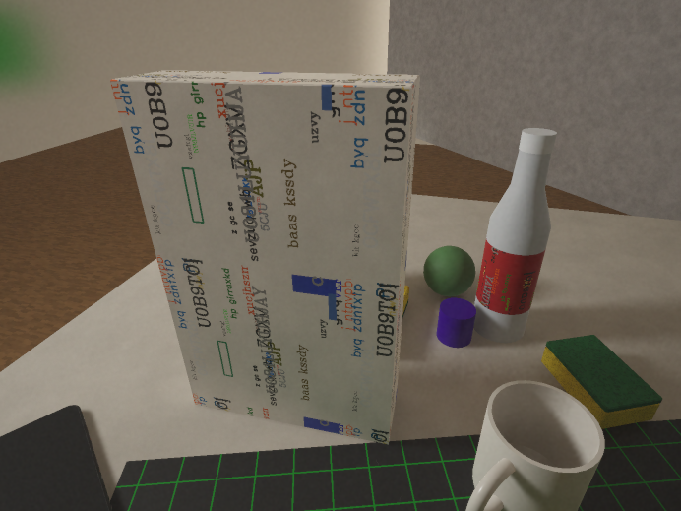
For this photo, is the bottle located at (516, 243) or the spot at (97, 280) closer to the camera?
the bottle located at (516, 243)
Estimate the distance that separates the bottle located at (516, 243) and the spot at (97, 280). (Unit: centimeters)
roughly 240.4 cm
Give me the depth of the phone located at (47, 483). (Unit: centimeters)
roughly 32.8 cm
